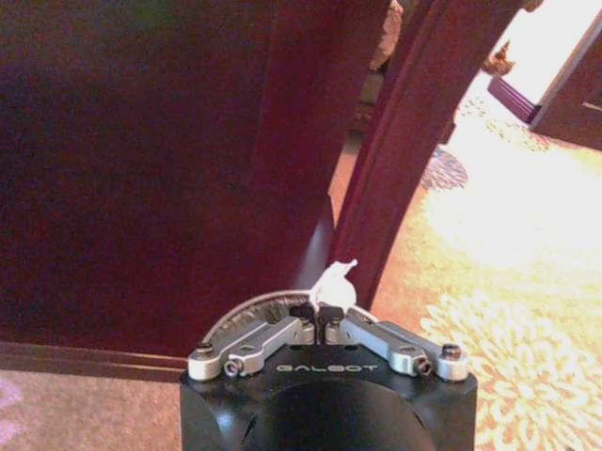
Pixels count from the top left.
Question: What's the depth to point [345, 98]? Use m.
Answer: Estimated at 0.709 m.

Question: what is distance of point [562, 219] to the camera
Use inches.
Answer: Point [562, 219] sits about 47.9 in away.

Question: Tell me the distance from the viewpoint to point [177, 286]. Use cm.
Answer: 62.9 cm, roughly.

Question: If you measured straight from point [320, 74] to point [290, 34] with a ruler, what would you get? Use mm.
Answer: That's roughly 88 mm.

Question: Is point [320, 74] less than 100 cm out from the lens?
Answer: yes

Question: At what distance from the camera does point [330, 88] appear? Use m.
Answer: The camera is 0.695 m from point [330, 88].

